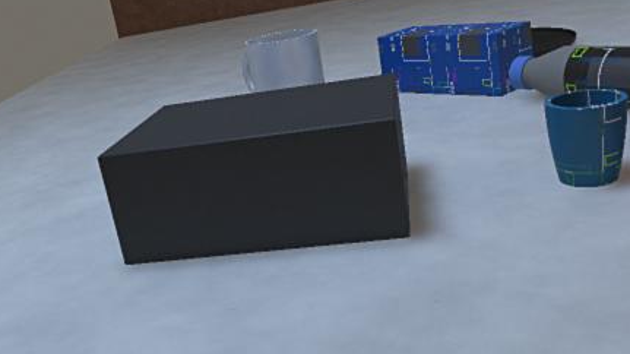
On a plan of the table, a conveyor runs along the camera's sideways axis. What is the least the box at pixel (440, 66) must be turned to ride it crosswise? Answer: 41°.
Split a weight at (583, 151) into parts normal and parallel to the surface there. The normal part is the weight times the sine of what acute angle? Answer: 8°.
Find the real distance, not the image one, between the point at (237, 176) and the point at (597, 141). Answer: 21.4 cm.
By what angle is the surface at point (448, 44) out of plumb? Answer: 0°.
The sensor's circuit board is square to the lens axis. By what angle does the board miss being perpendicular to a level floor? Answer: 18°.
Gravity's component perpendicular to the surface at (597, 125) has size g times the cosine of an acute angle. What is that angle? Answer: 86°.
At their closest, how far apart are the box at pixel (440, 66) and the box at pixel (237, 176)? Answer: 20.4 cm.
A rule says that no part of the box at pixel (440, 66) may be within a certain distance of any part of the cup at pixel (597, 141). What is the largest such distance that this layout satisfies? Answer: 22.4 cm.
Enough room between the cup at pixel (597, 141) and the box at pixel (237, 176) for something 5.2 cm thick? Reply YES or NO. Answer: YES.
